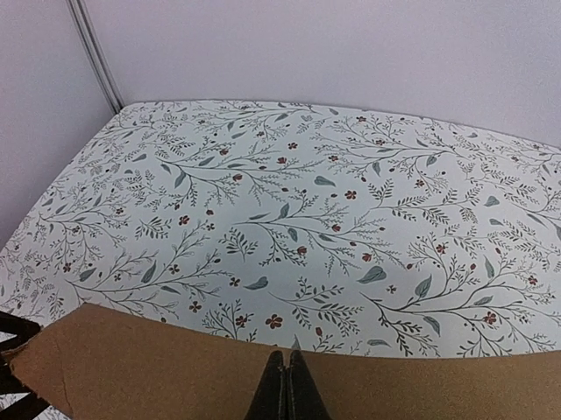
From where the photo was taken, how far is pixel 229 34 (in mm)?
505

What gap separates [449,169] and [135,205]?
19.71 inches

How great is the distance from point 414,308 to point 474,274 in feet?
0.306

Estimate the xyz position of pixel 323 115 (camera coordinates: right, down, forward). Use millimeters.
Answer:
(80, -176, 542)

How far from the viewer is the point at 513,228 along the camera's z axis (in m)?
0.330

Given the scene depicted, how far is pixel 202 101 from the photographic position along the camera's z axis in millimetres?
640

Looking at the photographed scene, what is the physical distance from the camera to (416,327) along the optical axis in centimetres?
27.4

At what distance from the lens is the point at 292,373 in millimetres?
76

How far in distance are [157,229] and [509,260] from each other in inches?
18.99

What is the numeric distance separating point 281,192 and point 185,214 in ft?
0.466

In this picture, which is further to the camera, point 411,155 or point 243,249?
point 411,155

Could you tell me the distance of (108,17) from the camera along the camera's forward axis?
51.7 centimetres

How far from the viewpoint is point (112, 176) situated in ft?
1.646

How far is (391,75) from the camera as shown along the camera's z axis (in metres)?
0.476

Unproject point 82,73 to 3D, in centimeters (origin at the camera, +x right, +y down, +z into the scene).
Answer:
(-50.2, -34.2, 58.6)

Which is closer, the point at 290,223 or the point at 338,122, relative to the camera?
the point at 290,223

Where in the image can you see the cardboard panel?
(158, 367)

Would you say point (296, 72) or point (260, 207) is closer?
point (260, 207)
